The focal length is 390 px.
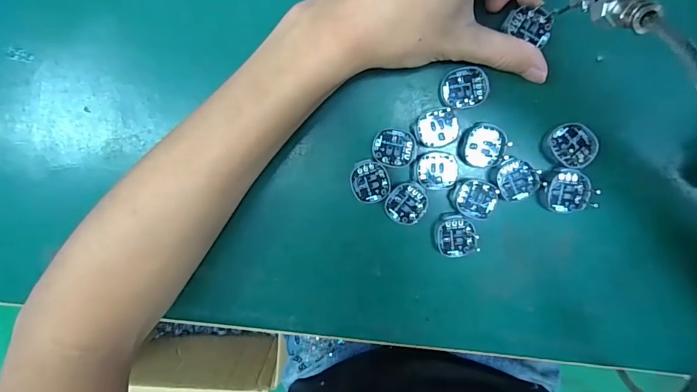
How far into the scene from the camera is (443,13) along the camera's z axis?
8.09 inches

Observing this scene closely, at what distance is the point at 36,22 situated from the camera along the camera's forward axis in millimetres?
260

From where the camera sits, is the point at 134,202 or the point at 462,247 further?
the point at 462,247

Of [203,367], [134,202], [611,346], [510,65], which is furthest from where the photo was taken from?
[203,367]

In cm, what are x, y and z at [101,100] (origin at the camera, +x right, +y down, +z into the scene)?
(-17.1, -6.6, 26.6)

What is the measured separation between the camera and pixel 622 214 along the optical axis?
0.259 meters

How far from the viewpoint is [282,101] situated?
21.0 cm

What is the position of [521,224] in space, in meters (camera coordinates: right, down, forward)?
(0.113, 0.018, 0.258)

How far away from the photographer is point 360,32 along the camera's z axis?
0.676 ft

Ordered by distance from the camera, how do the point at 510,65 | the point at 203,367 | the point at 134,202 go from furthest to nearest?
the point at 203,367, the point at 510,65, the point at 134,202

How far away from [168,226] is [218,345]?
92.5cm

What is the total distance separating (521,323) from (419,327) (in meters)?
0.069

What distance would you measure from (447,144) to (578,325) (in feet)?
0.491

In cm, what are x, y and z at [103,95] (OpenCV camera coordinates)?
(-16.9, -6.9, 26.5)

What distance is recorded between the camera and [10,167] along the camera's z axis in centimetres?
27.6

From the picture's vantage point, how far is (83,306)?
0.212 meters

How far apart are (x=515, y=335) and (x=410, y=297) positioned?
76 millimetres

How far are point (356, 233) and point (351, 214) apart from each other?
14 millimetres

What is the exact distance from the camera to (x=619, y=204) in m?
0.259

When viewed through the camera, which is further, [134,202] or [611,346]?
[611,346]

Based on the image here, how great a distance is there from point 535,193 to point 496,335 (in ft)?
0.330

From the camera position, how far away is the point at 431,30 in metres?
0.211
